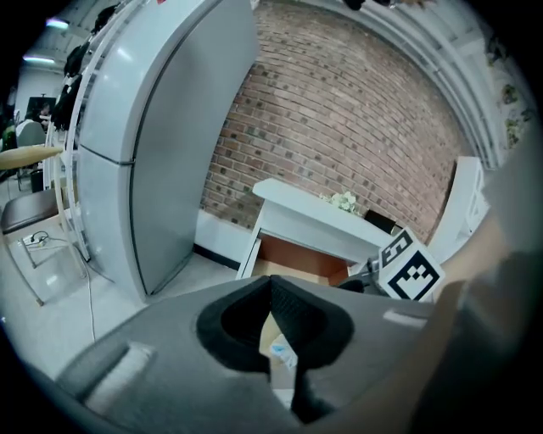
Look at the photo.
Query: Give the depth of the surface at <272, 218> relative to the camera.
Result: 27.8 cm.
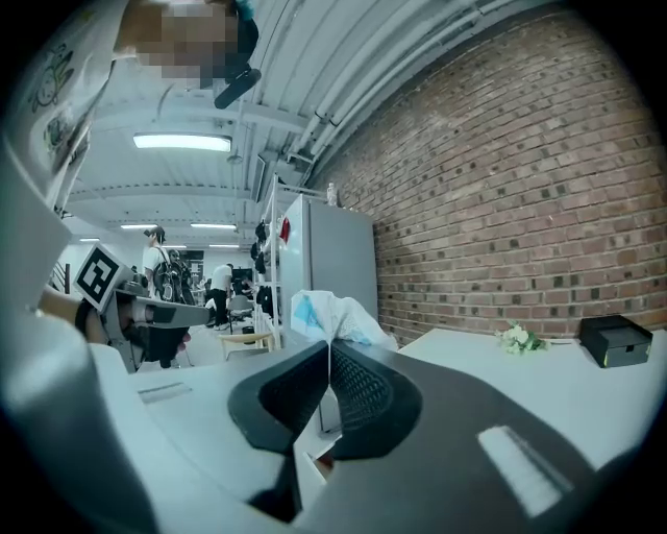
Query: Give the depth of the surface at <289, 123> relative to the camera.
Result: 135.5 cm.
